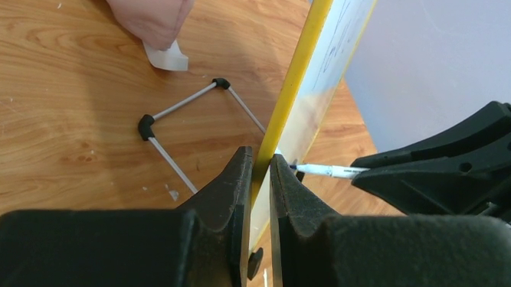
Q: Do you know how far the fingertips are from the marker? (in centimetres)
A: 13.4 cm
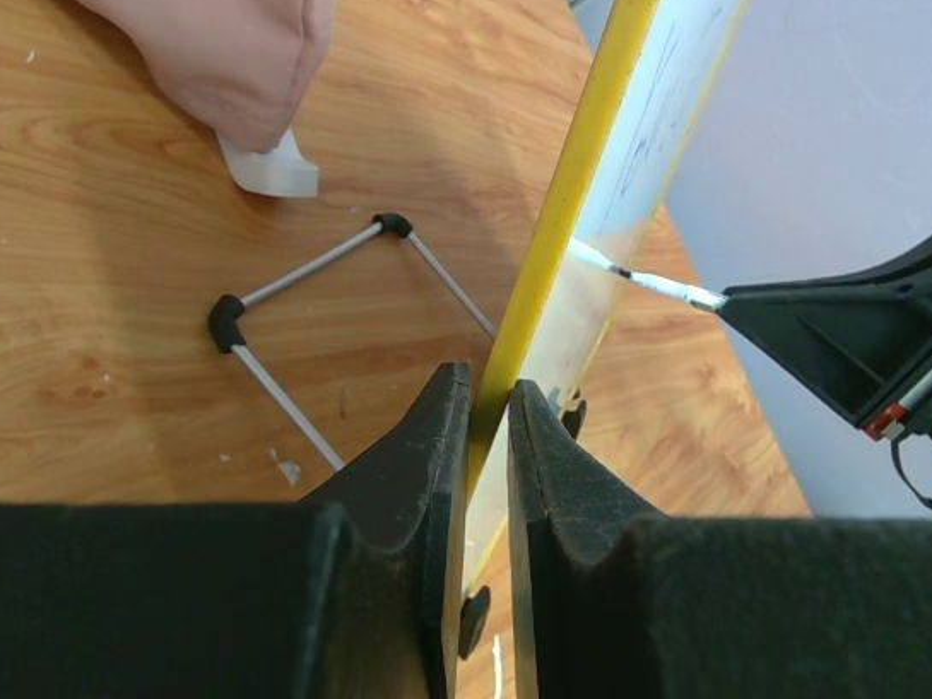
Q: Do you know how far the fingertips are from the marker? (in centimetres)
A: 23.5 cm
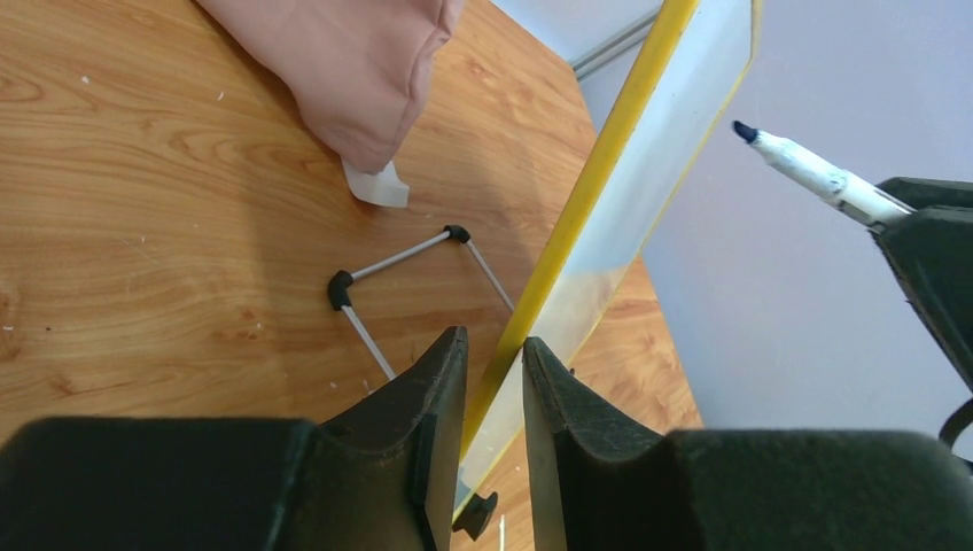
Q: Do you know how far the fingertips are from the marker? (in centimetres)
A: 10.6 cm
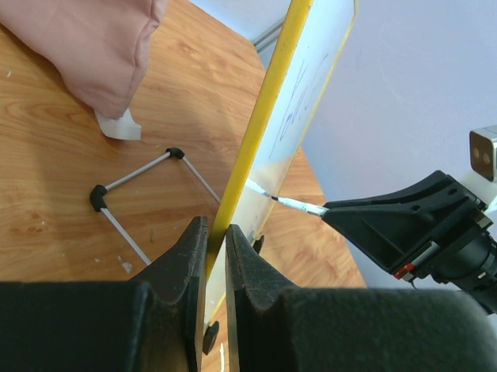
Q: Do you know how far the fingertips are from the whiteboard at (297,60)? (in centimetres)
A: 7.5 cm
